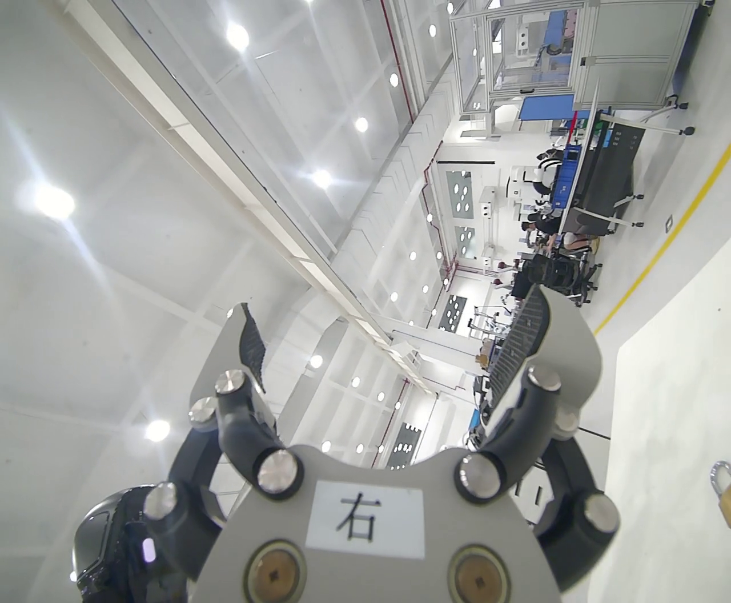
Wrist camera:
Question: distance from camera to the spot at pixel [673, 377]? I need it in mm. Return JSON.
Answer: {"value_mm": 443}

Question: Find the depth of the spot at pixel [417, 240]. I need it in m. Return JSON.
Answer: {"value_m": 6.954}

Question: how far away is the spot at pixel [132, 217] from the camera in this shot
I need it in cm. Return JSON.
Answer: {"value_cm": 277.6}

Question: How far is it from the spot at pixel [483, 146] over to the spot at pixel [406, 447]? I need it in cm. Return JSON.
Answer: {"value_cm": 742.8}

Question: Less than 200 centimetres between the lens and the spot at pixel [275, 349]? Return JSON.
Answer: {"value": false}

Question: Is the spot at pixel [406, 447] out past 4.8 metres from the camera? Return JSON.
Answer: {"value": true}

